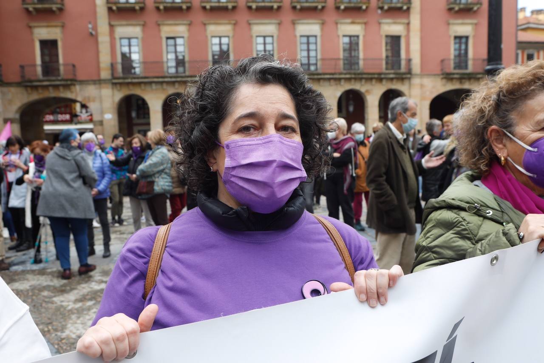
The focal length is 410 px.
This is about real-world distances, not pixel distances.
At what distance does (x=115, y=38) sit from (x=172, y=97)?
25006mm

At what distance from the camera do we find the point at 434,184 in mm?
5156

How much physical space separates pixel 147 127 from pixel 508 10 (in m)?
24.9

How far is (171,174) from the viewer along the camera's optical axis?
6223 mm

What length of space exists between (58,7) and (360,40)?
18155 millimetres

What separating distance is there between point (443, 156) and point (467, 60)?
1009 inches

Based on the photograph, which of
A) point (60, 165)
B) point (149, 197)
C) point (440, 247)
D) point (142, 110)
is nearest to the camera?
point (440, 247)

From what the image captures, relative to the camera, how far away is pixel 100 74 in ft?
79.5

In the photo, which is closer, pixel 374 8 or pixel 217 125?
pixel 217 125

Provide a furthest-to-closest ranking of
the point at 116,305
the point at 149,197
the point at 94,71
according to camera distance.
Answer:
the point at 94,71, the point at 149,197, the point at 116,305

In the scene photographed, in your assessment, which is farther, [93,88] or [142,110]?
[142,110]

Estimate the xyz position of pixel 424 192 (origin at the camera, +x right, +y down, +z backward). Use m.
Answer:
(1.98, 0.15, -5.28)

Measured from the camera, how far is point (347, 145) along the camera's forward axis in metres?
6.49

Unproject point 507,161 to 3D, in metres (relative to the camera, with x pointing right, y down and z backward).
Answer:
(1.04, -0.09, -1.80)

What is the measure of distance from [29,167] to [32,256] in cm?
138

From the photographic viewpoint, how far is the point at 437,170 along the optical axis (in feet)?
16.7

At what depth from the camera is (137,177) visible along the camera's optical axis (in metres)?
6.04

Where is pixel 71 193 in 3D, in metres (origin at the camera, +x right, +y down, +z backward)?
(-2.45, 0.15, -4.96)

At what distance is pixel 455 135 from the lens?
7.04 ft

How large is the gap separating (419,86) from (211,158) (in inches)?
1034

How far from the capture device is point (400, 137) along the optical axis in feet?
12.8

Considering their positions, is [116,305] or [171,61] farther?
[171,61]

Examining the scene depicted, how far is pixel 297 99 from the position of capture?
1.56 metres
